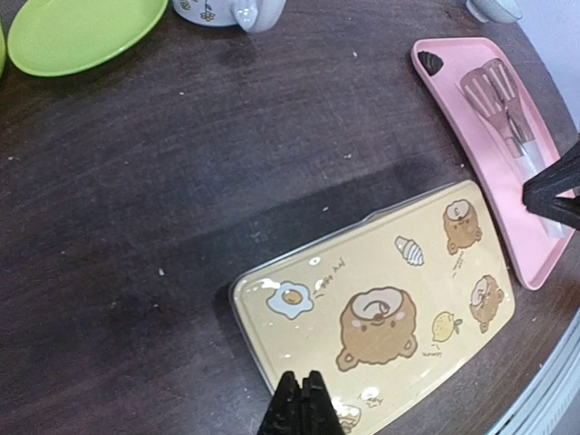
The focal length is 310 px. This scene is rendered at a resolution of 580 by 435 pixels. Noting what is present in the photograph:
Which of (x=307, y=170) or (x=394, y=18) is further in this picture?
(x=394, y=18)

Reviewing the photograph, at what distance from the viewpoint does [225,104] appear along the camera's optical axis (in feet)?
0.689

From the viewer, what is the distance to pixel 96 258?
166mm

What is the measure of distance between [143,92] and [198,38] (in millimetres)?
69

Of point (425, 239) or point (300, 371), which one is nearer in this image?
point (300, 371)

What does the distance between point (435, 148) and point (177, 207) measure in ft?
0.756

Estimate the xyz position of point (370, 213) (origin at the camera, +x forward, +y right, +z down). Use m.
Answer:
(0.228, 0.055, -0.010)

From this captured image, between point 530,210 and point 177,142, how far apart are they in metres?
0.234

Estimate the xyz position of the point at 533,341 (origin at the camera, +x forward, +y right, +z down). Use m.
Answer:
(0.269, 0.278, 0.135)

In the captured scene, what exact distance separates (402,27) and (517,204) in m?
0.244

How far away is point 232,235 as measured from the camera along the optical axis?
196 mm

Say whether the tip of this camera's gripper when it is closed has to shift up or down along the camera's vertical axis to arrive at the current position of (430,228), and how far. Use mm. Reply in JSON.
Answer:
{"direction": "up", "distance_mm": 52}

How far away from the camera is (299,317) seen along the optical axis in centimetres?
14.7

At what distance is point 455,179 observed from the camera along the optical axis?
0.866 feet

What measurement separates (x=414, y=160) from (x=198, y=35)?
21.7 cm

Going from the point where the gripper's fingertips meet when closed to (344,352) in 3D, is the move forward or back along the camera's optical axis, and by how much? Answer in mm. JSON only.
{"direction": "forward", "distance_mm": 57}

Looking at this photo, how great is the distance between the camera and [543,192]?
13.7cm

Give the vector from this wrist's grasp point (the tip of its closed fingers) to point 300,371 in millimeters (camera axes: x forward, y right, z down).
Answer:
(48, 0, 19)

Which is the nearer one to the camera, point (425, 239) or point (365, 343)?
point (365, 343)

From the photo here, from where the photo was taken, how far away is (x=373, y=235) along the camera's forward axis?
166mm

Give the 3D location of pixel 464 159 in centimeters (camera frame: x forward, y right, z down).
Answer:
(27.5, 17.0, -6.8)

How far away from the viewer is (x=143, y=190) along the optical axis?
183 millimetres

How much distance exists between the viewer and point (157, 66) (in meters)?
0.199

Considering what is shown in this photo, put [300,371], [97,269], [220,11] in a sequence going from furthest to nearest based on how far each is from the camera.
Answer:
[220,11] → [97,269] → [300,371]

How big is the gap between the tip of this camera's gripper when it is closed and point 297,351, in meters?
0.051

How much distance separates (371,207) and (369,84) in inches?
4.62

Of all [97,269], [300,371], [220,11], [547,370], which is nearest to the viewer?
[300,371]
